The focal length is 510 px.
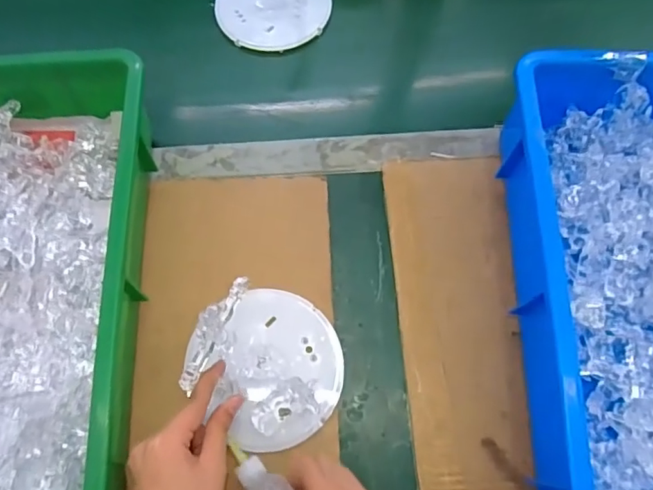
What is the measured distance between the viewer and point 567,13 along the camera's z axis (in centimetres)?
100.3

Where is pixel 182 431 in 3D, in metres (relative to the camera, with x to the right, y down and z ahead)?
(-0.097, 0.124, 0.329)

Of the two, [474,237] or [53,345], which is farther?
[474,237]

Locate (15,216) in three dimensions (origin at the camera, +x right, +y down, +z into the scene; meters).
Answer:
(-0.271, -0.024, 0.418)

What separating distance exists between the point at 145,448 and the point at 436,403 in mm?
233

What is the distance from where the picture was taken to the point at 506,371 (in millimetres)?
435

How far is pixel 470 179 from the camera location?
1.644 ft

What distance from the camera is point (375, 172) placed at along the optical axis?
504 mm

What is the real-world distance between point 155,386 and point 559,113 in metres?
0.440

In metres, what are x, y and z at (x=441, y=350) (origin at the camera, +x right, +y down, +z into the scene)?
(0.095, 0.090, 0.440)

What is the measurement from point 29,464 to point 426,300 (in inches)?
13.40

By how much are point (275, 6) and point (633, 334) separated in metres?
0.476

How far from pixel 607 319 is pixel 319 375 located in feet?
0.751

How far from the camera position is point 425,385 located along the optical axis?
0.431 metres

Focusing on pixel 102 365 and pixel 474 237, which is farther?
pixel 474 237

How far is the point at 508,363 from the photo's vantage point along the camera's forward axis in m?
0.437

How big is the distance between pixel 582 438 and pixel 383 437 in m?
0.144

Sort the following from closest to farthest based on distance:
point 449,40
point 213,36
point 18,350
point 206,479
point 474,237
point 206,479 < point 18,350 < point 474,237 < point 213,36 < point 449,40

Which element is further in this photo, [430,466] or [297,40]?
[297,40]

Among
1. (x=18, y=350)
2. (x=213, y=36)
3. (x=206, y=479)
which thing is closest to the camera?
(x=206, y=479)

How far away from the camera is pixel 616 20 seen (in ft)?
3.253

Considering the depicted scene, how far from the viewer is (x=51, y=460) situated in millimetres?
355

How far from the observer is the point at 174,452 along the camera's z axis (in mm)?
318
